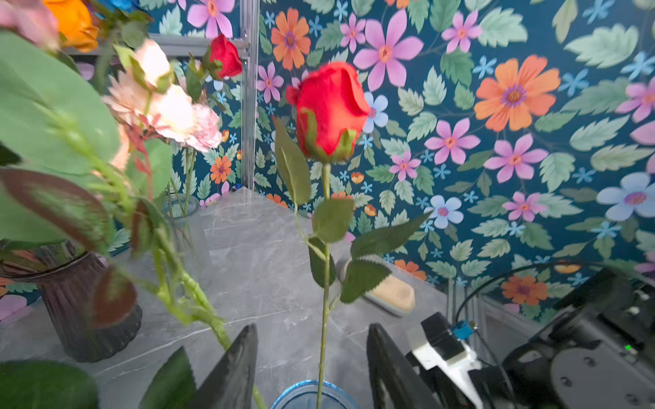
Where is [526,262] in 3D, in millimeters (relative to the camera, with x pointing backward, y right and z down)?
(-543, 506, 123)

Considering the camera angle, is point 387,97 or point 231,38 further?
point 231,38

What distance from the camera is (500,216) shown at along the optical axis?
529 millimetres

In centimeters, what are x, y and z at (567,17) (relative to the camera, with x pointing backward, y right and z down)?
(-36.1, 39.9, -27.9)

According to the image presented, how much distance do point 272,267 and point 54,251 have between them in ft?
1.240

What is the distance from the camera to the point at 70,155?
92mm

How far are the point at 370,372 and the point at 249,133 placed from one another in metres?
0.749

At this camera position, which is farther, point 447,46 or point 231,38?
point 231,38

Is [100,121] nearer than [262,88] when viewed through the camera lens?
Yes

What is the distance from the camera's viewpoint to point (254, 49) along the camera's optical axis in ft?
2.064

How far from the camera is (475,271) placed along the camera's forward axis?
61.1 centimetres

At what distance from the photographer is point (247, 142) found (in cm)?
76.3

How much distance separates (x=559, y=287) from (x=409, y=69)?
58.5cm

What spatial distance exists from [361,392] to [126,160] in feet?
1.563

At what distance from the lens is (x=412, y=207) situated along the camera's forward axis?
62.1 cm

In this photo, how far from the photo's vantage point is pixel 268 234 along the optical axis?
659mm

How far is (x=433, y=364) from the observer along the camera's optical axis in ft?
0.794
